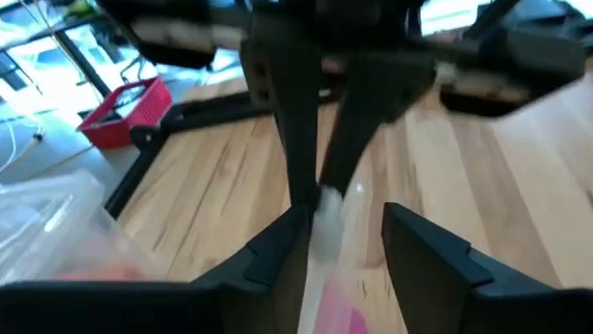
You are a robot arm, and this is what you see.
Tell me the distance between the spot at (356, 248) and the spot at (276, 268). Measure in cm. Roughly 29.8 cm
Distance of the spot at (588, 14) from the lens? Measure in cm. Roughly 47.8 cm
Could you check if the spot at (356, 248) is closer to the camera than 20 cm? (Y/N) N
